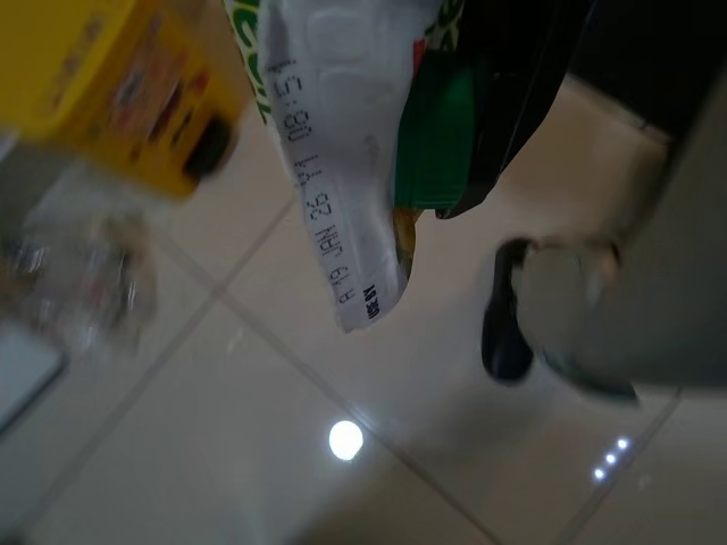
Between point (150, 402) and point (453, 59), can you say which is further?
point (150, 402)

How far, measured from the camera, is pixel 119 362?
641 millimetres

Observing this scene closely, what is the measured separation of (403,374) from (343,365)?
83mm

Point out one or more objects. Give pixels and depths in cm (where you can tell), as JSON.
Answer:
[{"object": "snack packet", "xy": [342, 160], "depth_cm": 6.9}, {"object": "yellow box", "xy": [125, 86]}]

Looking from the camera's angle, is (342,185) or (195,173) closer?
(342,185)

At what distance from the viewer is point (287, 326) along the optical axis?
641 millimetres

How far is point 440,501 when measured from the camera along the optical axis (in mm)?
591

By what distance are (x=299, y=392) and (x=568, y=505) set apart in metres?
0.37

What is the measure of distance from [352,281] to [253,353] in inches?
23.34

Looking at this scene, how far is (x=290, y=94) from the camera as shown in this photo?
0.06 metres

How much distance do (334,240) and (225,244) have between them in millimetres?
623

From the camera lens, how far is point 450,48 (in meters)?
0.07

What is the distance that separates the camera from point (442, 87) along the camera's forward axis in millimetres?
71

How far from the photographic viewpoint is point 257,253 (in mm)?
646

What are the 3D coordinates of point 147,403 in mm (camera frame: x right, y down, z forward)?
(-303, 192, 642)

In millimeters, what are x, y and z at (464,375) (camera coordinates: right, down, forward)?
(132, 143, 607)

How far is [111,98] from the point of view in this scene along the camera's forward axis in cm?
44.4
